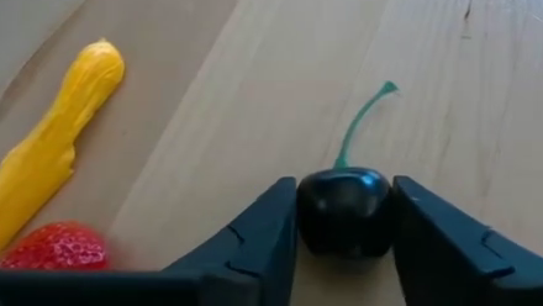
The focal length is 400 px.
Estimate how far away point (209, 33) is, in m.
0.124
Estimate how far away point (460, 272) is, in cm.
6.1
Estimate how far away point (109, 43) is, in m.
0.116
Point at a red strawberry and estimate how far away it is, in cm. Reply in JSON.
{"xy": [53, 248], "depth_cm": 8.8}
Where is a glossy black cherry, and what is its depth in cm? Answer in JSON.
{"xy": [342, 210], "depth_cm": 9.3}
